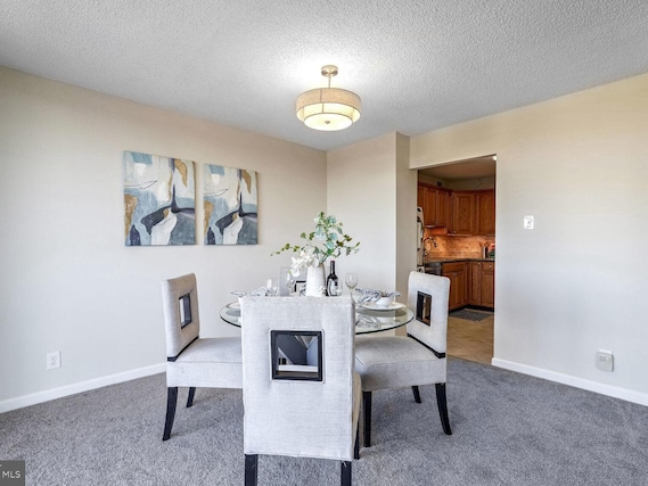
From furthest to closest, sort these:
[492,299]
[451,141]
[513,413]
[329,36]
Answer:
[492,299] → [451,141] → [513,413] → [329,36]

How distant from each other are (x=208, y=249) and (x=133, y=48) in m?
1.86

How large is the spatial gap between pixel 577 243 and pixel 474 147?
4.27 feet

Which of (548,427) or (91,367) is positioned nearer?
(548,427)

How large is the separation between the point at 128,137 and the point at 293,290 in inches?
78.3

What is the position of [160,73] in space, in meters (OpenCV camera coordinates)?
(-1.22, -1.25, 2.43)

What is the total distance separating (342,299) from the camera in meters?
1.40

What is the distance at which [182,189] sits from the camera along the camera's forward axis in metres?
3.17

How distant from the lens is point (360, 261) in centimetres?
423

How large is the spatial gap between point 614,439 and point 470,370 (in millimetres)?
1137

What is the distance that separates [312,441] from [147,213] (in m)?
2.43

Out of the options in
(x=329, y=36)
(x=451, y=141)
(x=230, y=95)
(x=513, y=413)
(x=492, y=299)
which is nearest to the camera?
(x=329, y=36)

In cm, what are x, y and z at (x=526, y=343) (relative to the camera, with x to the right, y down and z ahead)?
(186, 92, 317)

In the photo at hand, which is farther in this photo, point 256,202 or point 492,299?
point 492,299

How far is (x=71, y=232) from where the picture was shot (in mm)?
2580

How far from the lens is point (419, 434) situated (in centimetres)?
211

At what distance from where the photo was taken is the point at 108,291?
278 cm

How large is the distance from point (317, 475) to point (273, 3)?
2.46m

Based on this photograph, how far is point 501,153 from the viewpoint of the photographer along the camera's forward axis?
3.33 m

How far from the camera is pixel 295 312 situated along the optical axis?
139 centimetres

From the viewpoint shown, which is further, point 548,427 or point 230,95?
point 230,95

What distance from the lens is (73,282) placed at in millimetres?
2598

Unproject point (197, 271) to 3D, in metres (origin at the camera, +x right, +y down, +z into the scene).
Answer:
(-1.28, 0.29, 3.33)
